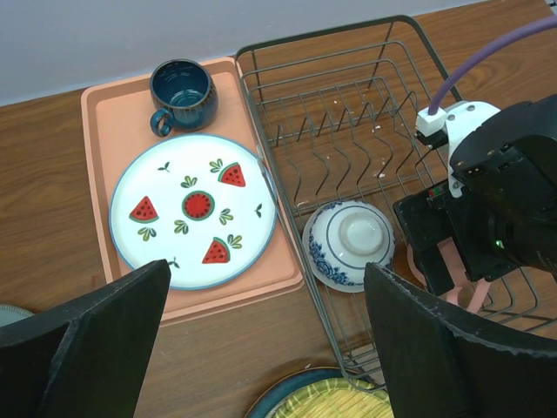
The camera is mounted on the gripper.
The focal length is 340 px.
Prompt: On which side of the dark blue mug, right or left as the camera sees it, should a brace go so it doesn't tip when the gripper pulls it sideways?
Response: right

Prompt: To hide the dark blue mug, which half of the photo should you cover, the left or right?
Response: left

